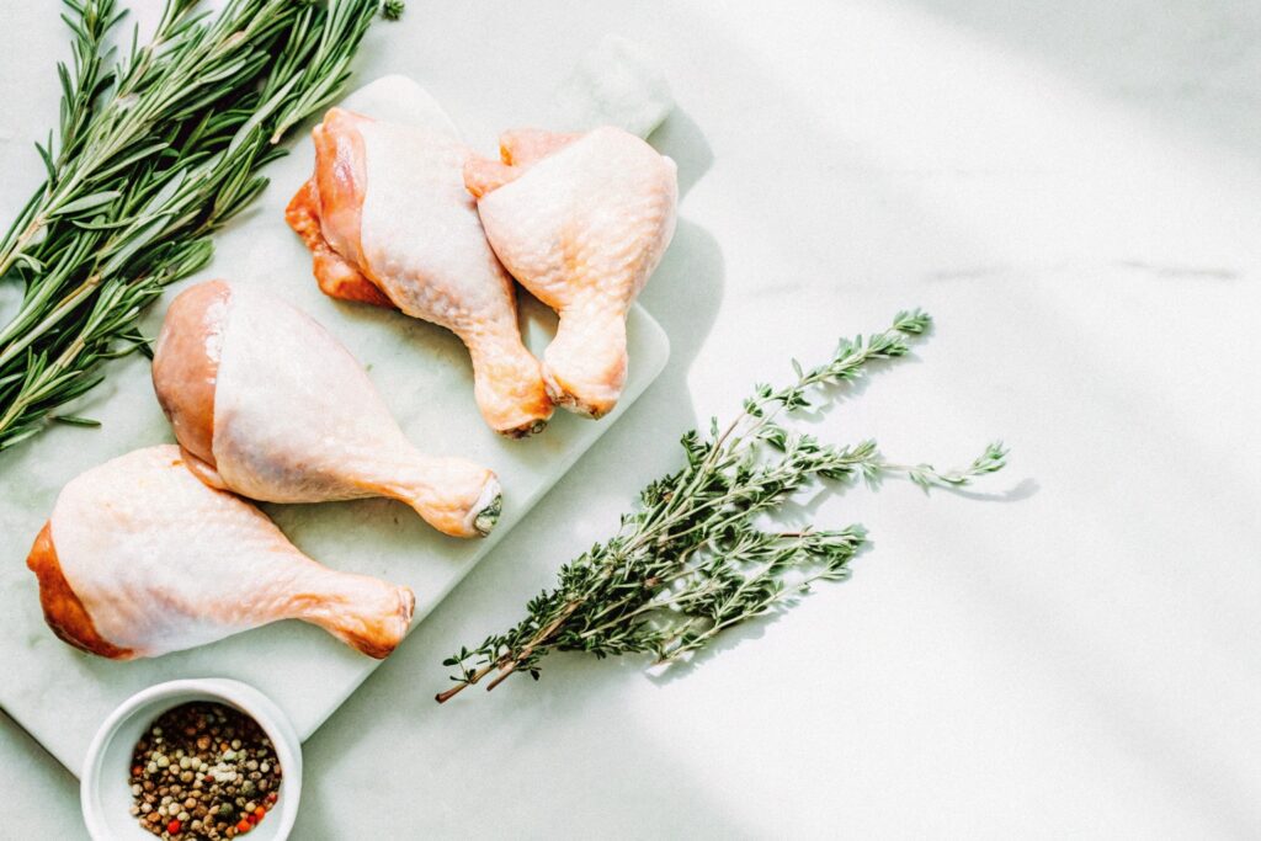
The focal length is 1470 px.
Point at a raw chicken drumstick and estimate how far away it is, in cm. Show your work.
Position in the image: (190, 569)
Edge pixels: (38, 538), (409, 615)
Size in pixels = √((409 - 38)² + (615 - 538)²) = 379 px
Real size ≈ 13.0 cm
Distance = focal length · real size / size in pixels = 1470 · 13.0 / 379 = 50.4 cm
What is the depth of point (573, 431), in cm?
53.8
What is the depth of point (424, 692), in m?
0.553
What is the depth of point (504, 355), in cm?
52.1
